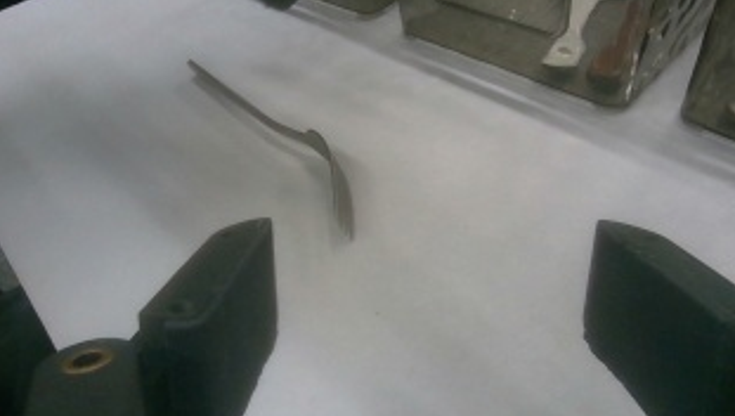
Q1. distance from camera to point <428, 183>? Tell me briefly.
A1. About 24.0 centimeters from the camera.

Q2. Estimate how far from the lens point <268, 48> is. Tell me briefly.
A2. 34.9 centimeters.

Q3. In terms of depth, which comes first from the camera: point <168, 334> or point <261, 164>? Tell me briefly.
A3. Going with point <168, 334>.

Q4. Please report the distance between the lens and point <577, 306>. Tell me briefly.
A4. Maybe 18.5 centimeters.

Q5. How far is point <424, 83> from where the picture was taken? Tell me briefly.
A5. Somewhere near 29.2 centimeters.

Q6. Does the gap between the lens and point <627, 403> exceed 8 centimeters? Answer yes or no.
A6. yes

